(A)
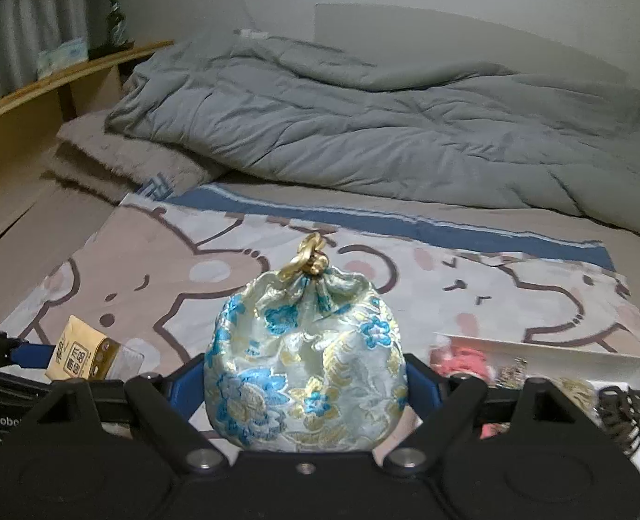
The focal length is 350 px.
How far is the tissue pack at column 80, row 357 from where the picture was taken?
17.7 cm
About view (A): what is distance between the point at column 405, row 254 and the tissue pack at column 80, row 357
44.8 cm
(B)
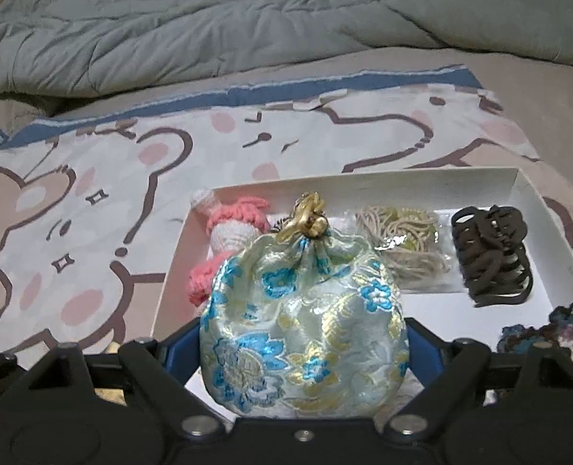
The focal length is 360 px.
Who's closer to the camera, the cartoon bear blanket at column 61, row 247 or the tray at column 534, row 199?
the tray
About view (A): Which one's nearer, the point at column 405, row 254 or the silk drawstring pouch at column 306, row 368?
the silk drawstring pouch at column 306, row 368
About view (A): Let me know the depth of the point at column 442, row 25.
89.0 cm
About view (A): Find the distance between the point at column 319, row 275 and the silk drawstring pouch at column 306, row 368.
3.7 cm
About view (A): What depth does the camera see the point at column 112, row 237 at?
54.2 cm
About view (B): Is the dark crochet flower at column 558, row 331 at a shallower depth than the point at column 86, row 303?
yes
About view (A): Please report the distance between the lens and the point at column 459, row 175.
66.8 cm
